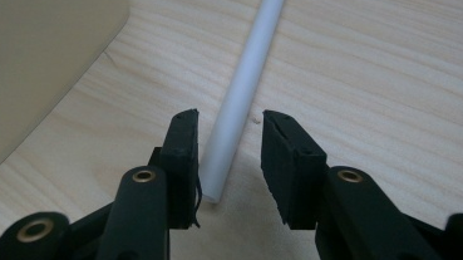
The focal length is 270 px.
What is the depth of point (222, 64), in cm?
14.5
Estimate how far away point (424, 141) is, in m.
0.121
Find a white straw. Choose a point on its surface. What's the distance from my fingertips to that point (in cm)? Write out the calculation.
Where the fingertips would meet: at (228, 130), depth ≈ 11.2 cm
White straw: at (222, 143), depth ≈ 11.7 cm
Forward = object depth - fingertip depth = 11.7 - 11.2 = 0.5 cm
Right of the fingertips ≈ -0.2 cm
Down from the fingertips ≈ 0.6 cm
Straight-line distance = sqrt(forward^2 + right^2 + down^2) = sqrt(0.5^2 + (-0.2)^2 + 0.6^2) = 0.8 cm
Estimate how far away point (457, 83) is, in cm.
13.4
